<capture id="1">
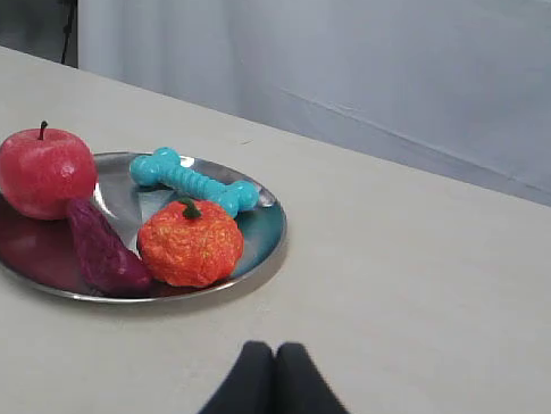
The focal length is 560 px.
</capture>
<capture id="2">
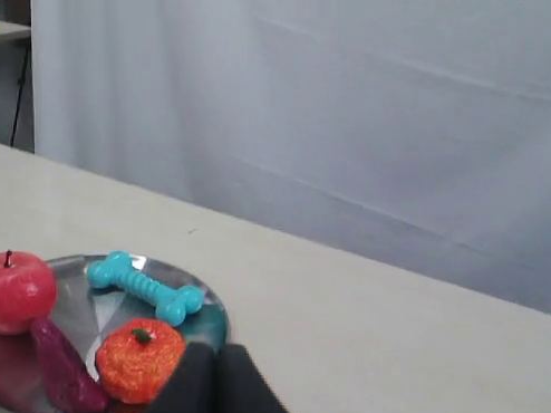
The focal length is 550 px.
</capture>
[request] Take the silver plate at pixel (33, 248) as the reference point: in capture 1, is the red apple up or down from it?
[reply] Up.
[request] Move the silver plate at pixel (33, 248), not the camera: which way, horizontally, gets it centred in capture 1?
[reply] Right.
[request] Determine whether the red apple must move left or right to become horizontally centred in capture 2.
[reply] Right.
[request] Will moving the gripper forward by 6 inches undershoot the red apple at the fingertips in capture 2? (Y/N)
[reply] Y.
